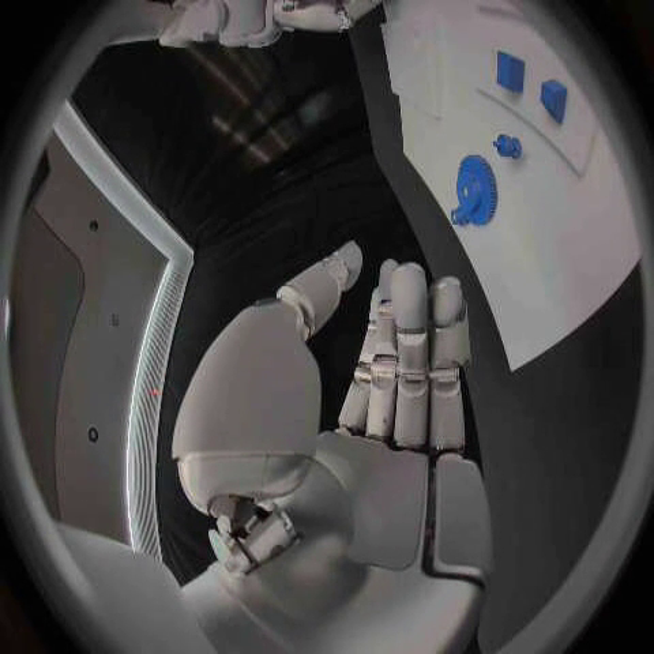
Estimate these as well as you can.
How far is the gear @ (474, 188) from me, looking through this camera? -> Approx. 0.127 metres
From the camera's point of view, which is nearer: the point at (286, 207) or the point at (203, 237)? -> The point at (286, 207)
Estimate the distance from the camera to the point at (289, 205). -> Approx. 1.180 metres
